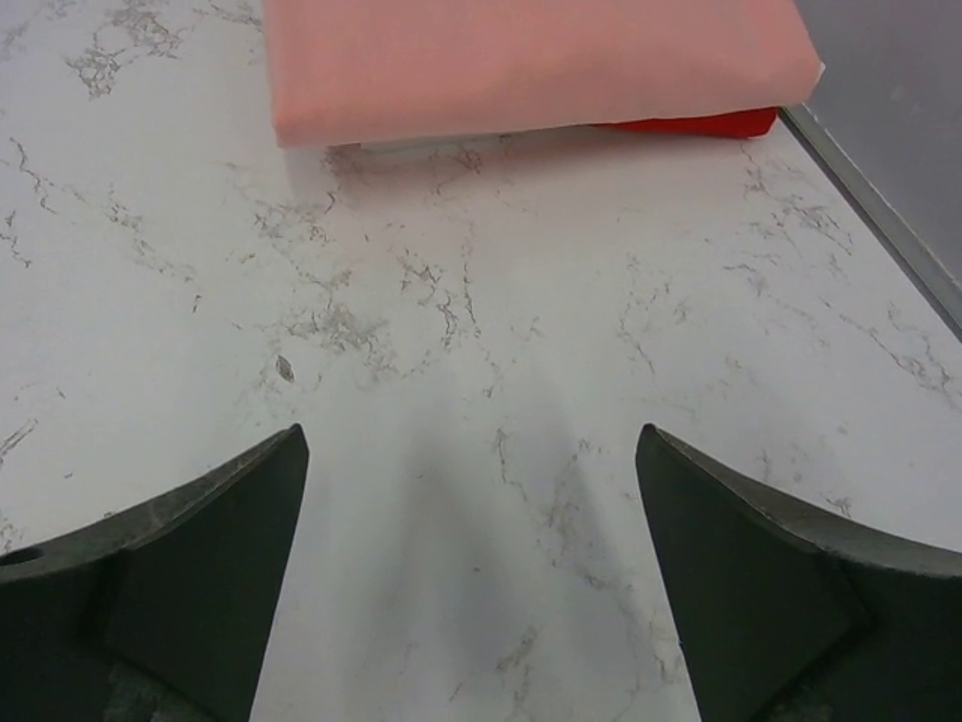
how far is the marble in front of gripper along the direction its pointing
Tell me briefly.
The marble: 3.8in.
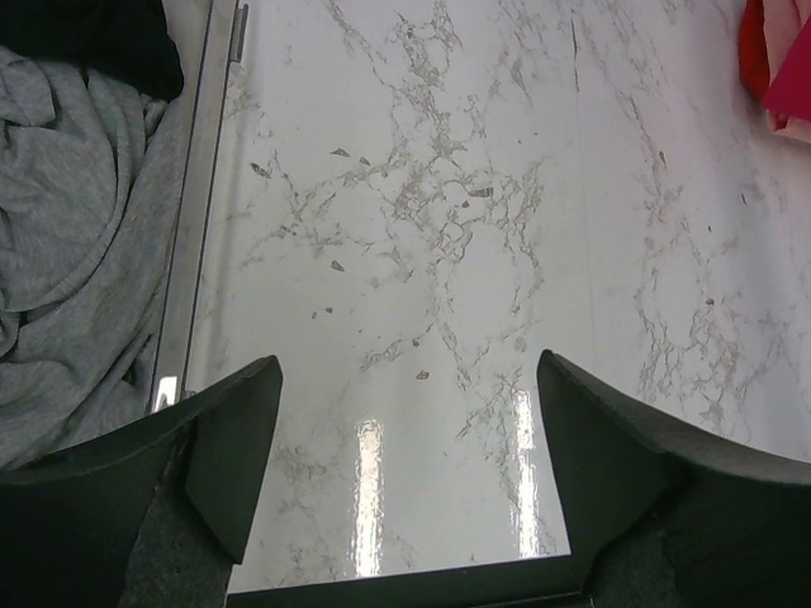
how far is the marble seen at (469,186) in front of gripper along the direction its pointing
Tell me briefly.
The marble seen at (469,186): 10.6in.
